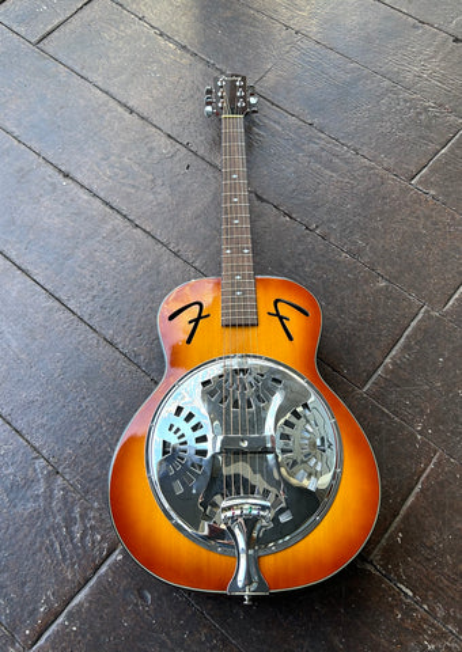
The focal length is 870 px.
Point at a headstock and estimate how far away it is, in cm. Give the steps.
Location: (230, 97)
Edge pixels: (205, 99), (256, 95)
Size in the image = √((256 - 205)² + (99 - 95)²) = 51 px
Real size ≈ 11.0 cm
Depth = focal length × real size / size in the image = 870 × 11.0 / 51 = 187.6 cm
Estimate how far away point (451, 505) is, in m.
1.641
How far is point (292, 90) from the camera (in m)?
2.060
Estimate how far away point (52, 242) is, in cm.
191.0
